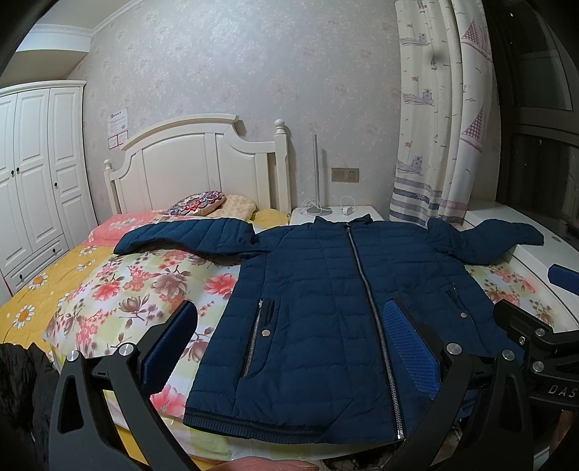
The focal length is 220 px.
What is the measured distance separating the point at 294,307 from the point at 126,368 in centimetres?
33.8

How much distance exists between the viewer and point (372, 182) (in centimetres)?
128.0

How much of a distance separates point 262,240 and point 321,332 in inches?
13.41

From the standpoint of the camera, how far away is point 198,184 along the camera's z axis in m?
1.327

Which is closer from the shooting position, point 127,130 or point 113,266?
point 113,266

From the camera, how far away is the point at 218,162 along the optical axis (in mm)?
1260

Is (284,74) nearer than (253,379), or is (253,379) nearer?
(253,379)

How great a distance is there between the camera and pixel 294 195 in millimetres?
1350

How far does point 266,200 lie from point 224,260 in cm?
86.2

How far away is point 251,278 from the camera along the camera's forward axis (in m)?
0.460

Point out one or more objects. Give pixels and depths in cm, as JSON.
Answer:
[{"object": "navy quilted jacket", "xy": [326, 308], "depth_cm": 36.5}, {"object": "curtain", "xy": [438, 127], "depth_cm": 70.3}, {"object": "white nightstand", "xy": [337, 214], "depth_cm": 120.5}, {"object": "white headboard", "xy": [195, 163], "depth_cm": 126.3}]

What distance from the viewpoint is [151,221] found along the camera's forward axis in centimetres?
110.1

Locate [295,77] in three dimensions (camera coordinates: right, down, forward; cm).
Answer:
(2.2, -92.1, 103.5)

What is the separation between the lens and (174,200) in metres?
1.368

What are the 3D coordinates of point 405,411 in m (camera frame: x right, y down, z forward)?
(0.135, 0.204, 0.177)

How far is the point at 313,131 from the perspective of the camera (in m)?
1.179

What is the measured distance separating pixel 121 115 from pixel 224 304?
1689 mm

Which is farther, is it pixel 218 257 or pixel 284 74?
pixel 284 74
